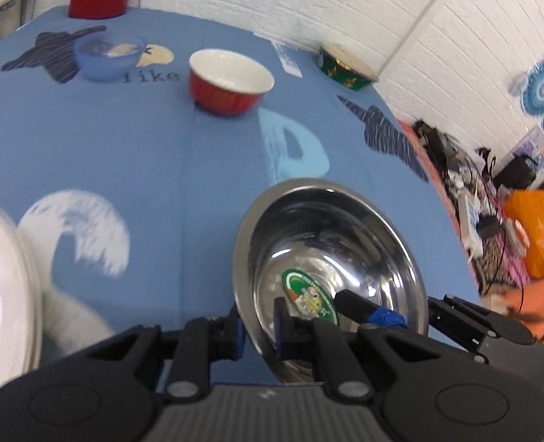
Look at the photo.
Estimate the distance between the camera and pixel (324, 290). In inches, please.
Answer:
7.8 inches.
Which is closer: pixel (239, 282), pixel (397, 277)?
Answer:
Pixel (239, 282).
Between pixel (328, 347) and pixel (105, 197), what's the distance, in inches?
Answer:
8.5 inches.
